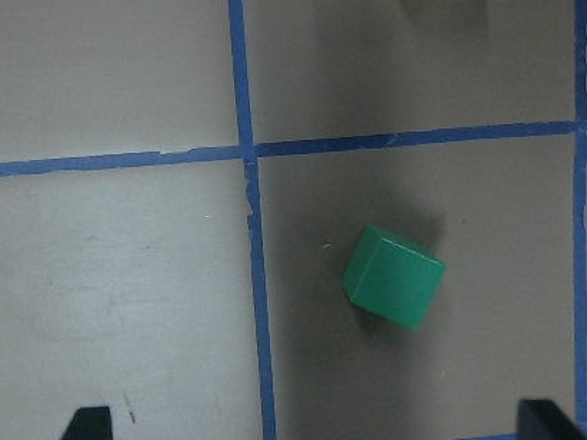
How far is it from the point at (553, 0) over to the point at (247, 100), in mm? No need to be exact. 227mm
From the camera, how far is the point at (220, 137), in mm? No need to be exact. 468mm
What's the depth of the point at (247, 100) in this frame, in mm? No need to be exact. 465mm
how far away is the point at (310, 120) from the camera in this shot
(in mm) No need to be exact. 471mm
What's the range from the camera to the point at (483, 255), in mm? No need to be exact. 501mm
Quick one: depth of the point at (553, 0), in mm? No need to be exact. 469mm
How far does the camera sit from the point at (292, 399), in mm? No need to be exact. 511mm
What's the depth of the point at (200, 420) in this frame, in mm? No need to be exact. 508mm
